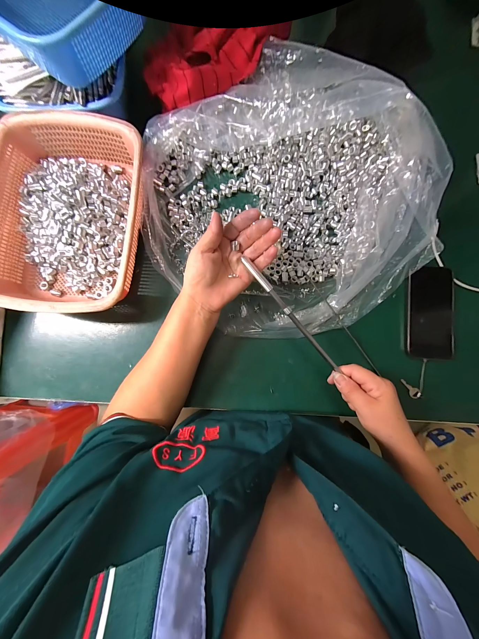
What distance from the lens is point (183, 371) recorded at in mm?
320

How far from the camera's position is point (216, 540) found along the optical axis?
0.463 ft

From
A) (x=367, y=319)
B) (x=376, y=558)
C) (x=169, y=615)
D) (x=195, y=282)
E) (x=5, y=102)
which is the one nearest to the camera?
(x=169, y=615)

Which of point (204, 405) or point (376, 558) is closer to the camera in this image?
point (376, 558)

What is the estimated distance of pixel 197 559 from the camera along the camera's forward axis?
0.431ft

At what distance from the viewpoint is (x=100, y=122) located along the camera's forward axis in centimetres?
34.8

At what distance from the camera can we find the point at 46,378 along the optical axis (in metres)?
0.376

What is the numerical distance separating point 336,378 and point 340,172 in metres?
0.349

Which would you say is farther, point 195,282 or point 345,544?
point 195,282

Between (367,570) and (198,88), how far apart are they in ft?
1.862

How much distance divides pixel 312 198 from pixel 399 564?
457 mm

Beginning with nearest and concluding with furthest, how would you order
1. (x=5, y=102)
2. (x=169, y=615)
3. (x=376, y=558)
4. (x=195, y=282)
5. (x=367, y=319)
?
(x=169, y=615)
(x=376, y=558)
(x=195, y=282)
(x=5, y=102)
(x=367, y=319)

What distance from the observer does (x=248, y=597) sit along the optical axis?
0.415ft

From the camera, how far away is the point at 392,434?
294 millimetres

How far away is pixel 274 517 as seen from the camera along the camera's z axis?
0.560 ft

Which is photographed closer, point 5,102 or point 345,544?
point 345,544

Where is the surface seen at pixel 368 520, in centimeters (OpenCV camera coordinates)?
(8.7, 13.5, 15.7)

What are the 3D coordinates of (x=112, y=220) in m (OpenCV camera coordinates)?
(-0.205, -0.159, 0.374)

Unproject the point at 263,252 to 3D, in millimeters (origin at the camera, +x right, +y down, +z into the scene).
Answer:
(32, -92, 319)

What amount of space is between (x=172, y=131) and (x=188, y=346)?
1.186ft

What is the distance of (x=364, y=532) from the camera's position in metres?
0.153

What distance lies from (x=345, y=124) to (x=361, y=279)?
0.261 m
